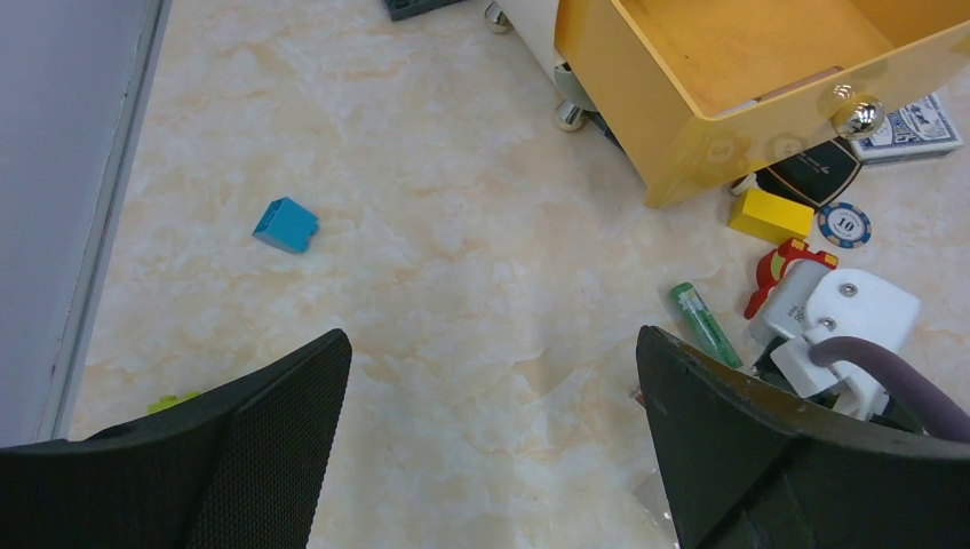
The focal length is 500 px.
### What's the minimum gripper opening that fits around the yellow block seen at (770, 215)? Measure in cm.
The yellow block seen at (770, 215): about 3.5 centimetres.

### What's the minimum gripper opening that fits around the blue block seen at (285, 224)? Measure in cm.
The blue block seen at (285, 224): about 3.7 centimetres.

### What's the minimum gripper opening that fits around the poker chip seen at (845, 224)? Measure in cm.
The poker chip seen at (845, 224): about 4.0 centimetres.

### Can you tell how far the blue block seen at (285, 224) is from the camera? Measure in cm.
Around 36.1 centimetres.

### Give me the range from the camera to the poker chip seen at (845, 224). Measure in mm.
386 millimetres from the camera.

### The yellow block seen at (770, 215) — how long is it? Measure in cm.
Maybe 5.6 centimetres.

